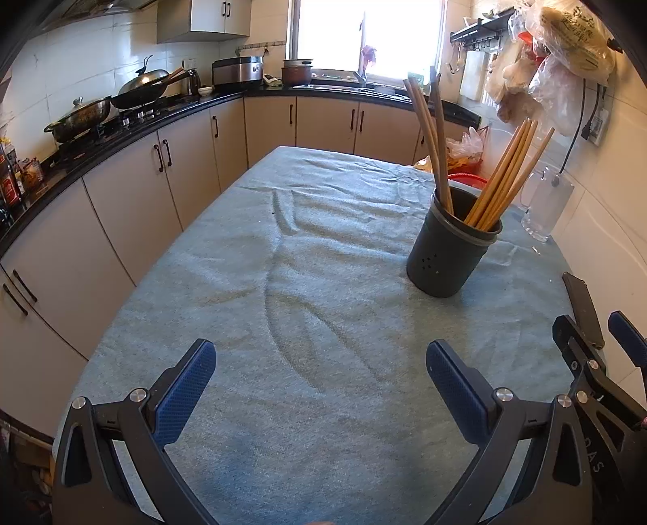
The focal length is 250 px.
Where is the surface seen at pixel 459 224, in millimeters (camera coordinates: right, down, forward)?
(122, -40, 195)

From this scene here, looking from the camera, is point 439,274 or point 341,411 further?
point 439,274

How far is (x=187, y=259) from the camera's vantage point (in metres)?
0.269

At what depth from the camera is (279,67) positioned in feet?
4.735

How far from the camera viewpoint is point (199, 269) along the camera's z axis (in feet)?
0.854

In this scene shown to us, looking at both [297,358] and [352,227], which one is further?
[352,227]

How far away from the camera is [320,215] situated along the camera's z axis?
349 millimetres

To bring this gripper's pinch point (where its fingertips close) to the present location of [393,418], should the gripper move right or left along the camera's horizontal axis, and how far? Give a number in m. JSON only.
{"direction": "right", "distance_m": 0.058}

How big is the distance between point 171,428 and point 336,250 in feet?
0.854

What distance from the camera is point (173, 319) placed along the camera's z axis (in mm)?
213

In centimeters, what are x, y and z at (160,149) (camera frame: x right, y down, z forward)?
(-66.6, -49.5, 77.8)

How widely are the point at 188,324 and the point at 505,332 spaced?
347 millimetres

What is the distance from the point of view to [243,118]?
52.24 inches

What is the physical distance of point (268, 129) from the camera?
1.380 metres

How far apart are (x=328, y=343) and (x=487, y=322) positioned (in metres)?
0.188

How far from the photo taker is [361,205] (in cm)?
37.7

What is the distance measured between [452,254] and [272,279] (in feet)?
0.610

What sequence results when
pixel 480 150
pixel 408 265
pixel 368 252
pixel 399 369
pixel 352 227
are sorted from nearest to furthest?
pixel 399 369
pixel 408 265
pixel 368 252
pixel 352 227
pixel 480 150

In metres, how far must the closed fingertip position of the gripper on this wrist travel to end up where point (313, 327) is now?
0.097

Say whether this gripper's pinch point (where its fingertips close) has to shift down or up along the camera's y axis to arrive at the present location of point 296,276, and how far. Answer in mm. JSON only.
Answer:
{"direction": "up", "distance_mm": 27}

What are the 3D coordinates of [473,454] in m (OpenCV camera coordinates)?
(0.130, 0.159, 0.139)

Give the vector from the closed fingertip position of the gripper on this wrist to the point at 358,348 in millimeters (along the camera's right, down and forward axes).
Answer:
(32, 36, 83)

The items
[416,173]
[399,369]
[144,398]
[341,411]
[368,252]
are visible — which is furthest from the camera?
[416,173]

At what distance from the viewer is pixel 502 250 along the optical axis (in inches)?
13.24

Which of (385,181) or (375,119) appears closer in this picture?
(385,181)

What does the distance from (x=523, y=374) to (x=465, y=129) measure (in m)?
1.416

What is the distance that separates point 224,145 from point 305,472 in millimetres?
1516
